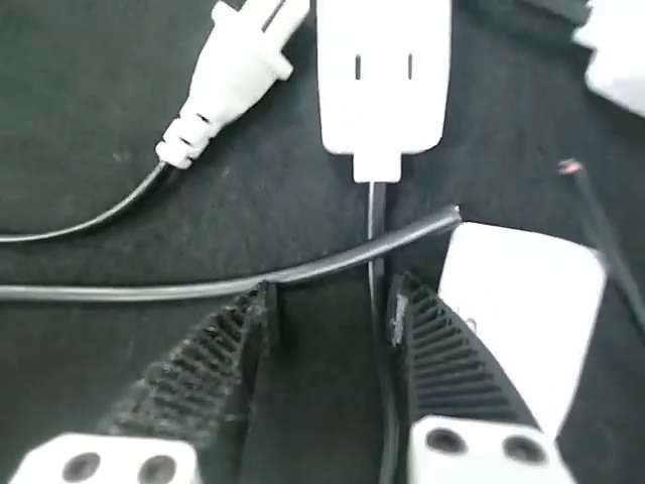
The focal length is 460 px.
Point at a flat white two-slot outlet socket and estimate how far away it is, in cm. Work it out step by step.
Position in the image: (383, 77)
Edges: (318, 91), (446, 91)
Apparent span = 446 - 318 = 128 px
Actual span ≈ 3.0 cm
Distance from the camera = focal length · actual span / apparent span = 460 · 3.0 / 128 = 10.8 cm
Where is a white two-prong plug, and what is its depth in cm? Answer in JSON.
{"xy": [238, 70], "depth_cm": 10.9}
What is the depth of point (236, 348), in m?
0.101
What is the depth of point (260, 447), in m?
0.126
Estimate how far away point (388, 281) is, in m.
0.124
